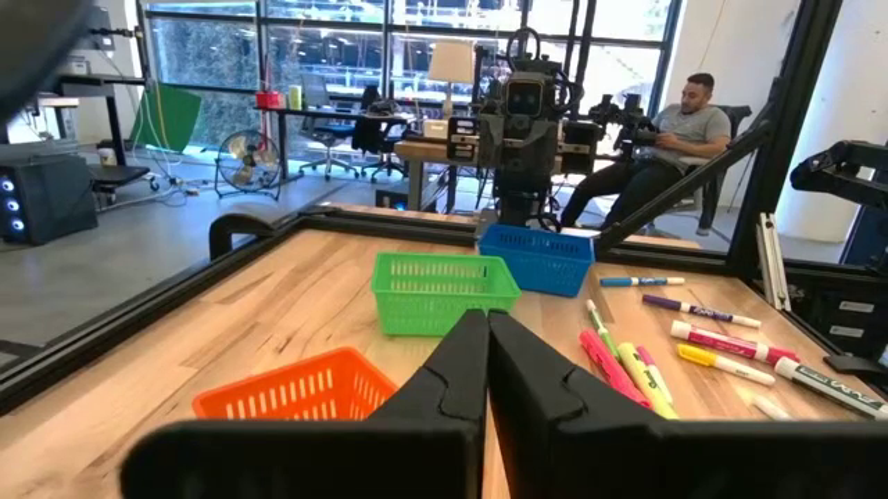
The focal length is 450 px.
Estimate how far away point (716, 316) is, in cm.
55.8
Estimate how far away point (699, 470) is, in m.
0.037
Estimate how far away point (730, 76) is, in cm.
375.6
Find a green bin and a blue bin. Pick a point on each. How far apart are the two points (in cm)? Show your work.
Green bin: at (423, 309), depth ≈ 45.6 cm
Blue bin: at (550, 258), depth ≈ 57.5 cm
Offset in the image plane ≈ 16.3 cm
Depth offset = 57.5 - 45.6 = 11.9 cm
Straight-line distance = √(offset in the image plane² + depth offset²) = √(16.3² + 11.9²) = 20.2 cm
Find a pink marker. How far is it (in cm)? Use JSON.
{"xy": [756, 351], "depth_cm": 46.6}
